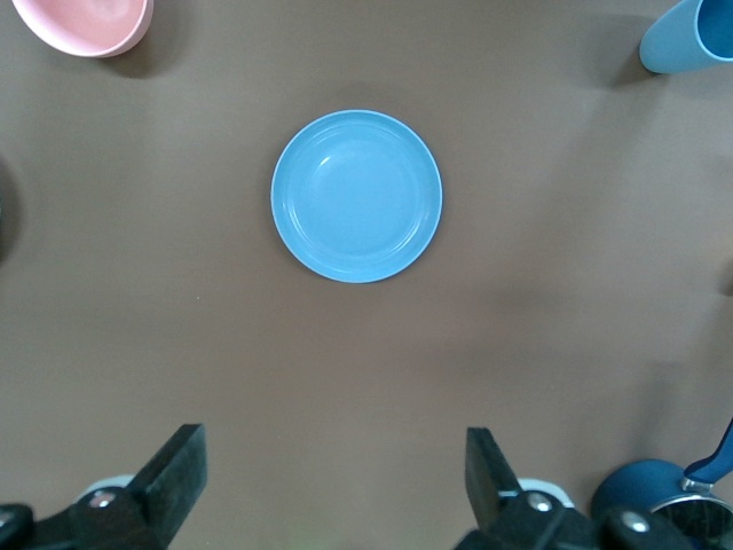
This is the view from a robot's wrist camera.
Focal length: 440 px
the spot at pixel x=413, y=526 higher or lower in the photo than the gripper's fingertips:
lower
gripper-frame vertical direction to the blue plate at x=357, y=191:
up
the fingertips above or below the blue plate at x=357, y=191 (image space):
below
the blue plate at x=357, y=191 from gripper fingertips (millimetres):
401
